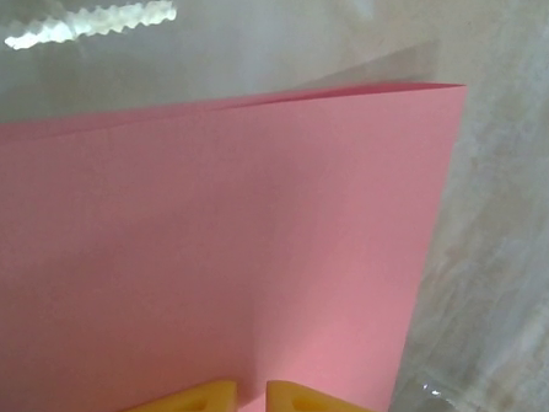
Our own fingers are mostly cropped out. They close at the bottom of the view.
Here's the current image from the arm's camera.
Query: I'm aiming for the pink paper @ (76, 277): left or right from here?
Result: With respect to the fingers, the pink paper @ (76, 277) is located on the left.
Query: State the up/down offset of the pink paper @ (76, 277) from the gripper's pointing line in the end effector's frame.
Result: In the gripper's frame, the pink paper @ (76, 277) sits relative to its pointing line, up or down, at 3.9 cm up.
